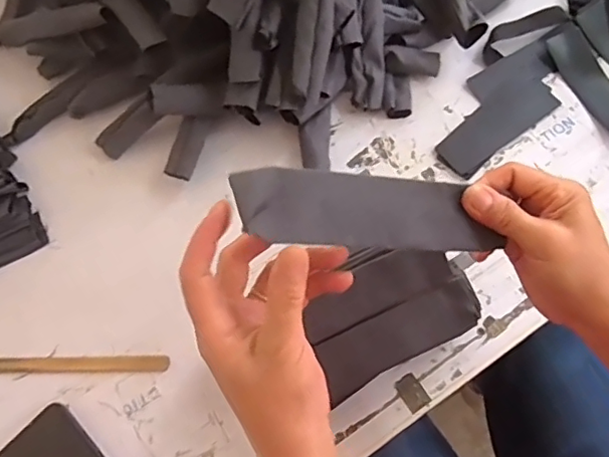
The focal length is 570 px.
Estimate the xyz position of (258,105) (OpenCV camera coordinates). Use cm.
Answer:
(-4.4, -13.1, 60.7)

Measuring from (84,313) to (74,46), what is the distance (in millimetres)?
323

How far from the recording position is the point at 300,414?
0.331 m

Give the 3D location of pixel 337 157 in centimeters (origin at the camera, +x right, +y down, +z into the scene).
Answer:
(4.1, -8.1, 63.6)

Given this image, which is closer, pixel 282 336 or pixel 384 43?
pixel 282 336

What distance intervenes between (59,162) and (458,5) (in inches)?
19.46

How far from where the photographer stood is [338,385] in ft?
1.585

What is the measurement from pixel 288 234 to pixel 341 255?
0.048m

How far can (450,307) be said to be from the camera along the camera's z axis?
490 millimetres

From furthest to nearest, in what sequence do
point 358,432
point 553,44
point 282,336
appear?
point 553,44, point 358,432, point 282,336

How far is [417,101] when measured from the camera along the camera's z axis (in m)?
0.639

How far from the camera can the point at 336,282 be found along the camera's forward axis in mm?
367

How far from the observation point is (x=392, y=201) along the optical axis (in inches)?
13.81

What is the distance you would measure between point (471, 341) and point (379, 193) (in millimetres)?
258

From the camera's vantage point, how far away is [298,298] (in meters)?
0.327

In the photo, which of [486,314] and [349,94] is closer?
[486,314]

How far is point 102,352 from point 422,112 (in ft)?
1.377

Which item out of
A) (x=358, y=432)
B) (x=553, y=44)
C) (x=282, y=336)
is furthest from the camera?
(x=553, y=44)

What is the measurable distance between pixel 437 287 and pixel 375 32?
30.9 centimetres

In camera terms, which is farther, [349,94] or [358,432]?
[349,94]

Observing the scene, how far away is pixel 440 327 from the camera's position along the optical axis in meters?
0.490

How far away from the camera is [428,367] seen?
53.4 cm

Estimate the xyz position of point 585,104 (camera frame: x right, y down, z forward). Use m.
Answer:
(0.326, -0.143, 0.617)
